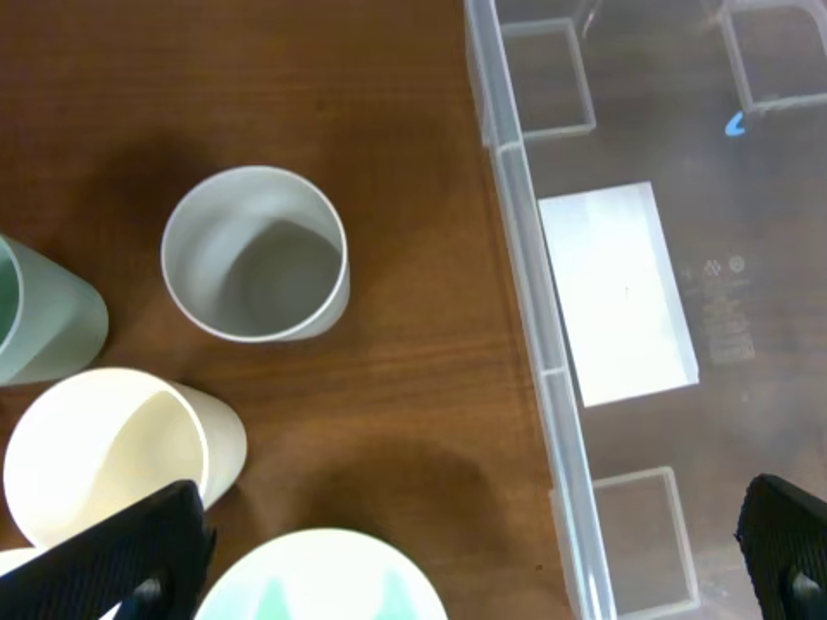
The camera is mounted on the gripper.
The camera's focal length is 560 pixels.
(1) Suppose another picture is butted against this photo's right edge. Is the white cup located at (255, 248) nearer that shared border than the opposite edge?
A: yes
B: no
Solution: B
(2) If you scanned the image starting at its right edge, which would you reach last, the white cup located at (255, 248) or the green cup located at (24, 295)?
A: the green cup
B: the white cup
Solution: A
